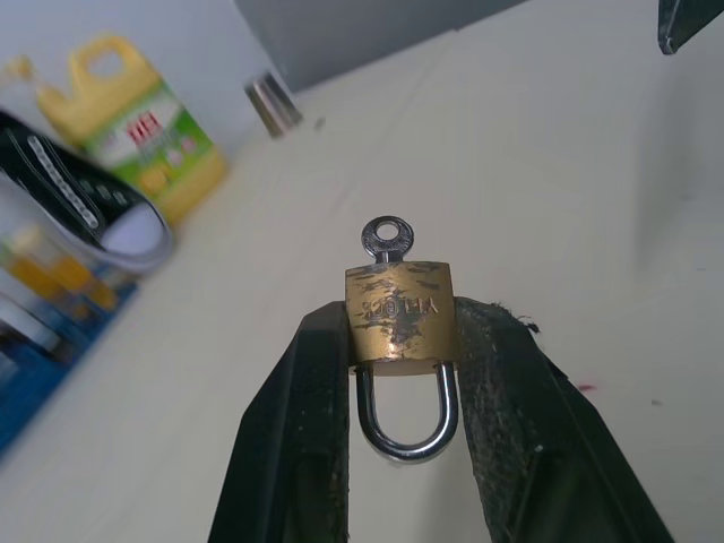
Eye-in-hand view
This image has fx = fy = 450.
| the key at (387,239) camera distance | 10.2 cm. |
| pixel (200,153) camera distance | 58.2 cm. |
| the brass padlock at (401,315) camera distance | 8.8 cm. |
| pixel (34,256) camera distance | 43.1 cm. |
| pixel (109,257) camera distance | 47.1 cm. |
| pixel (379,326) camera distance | 8.8 cm. |
